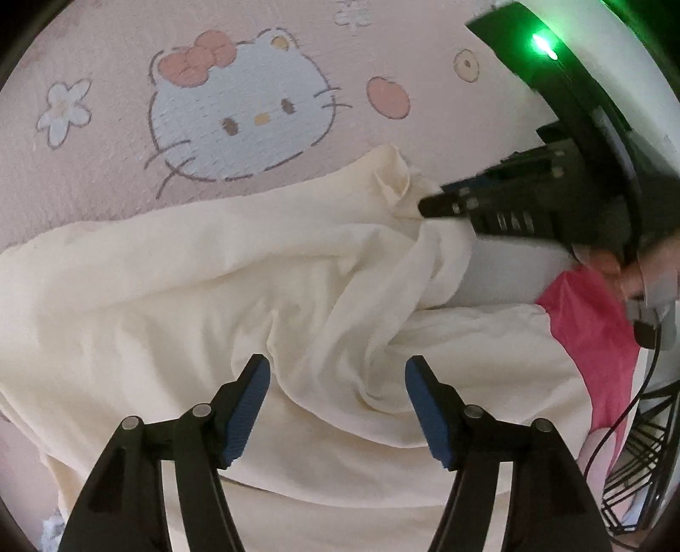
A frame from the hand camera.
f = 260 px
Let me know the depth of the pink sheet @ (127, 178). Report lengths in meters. 0.129
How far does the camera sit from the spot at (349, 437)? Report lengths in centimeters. 13.7
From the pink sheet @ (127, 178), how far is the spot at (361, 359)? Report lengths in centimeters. 20.3
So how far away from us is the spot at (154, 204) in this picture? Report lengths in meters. 0.140
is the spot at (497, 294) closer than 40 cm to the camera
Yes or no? yes
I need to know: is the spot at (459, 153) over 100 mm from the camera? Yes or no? yes
